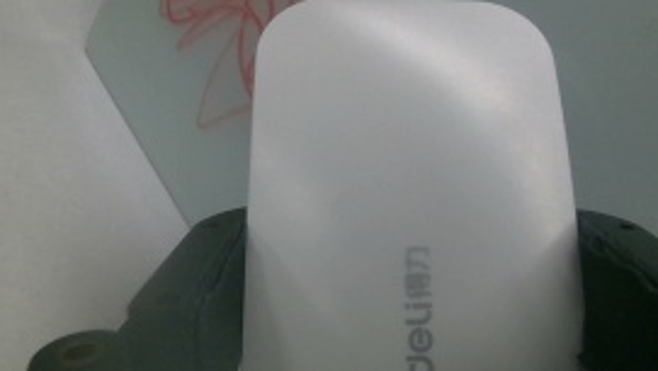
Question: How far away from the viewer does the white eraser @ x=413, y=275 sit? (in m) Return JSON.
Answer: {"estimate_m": 0.077}

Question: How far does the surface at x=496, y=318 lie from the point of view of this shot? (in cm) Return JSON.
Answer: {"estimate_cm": 7.5}

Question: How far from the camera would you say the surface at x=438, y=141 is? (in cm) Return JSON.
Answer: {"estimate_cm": 8.1}

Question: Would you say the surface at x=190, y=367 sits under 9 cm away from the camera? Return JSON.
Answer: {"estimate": true}

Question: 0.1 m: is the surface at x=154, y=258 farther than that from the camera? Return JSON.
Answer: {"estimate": true}

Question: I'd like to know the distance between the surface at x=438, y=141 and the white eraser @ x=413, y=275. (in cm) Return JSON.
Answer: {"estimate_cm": 2.1}

